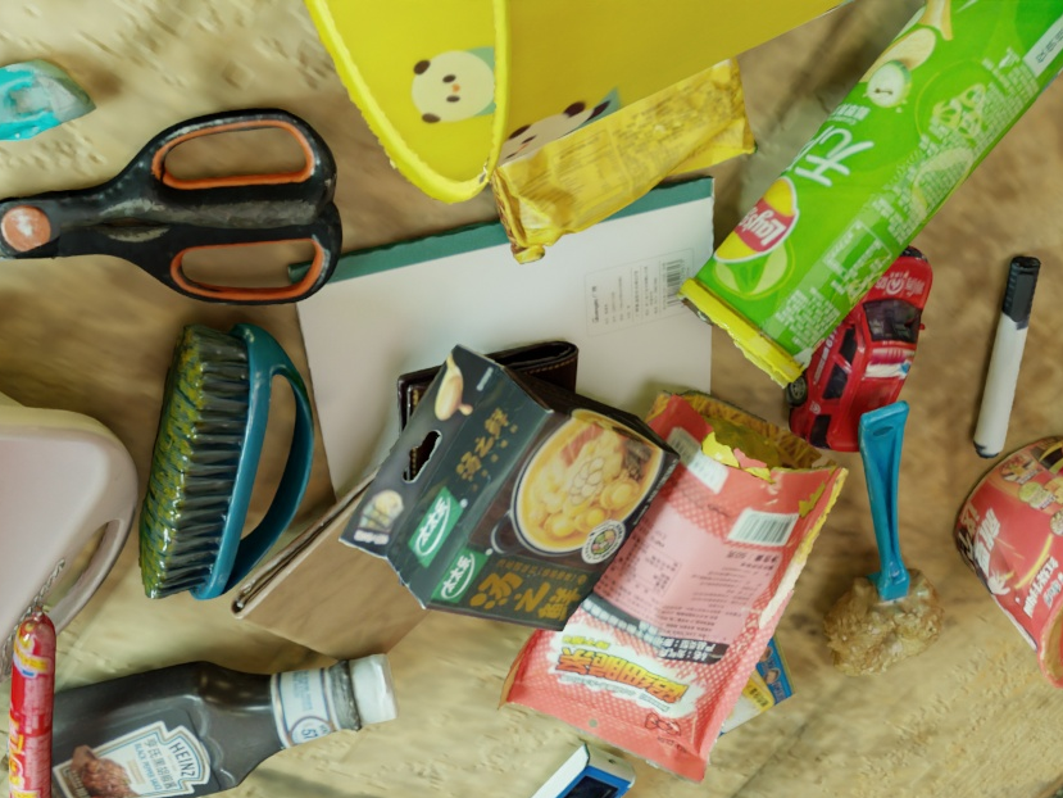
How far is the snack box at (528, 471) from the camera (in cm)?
56.5
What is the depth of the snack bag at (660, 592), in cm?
63.5
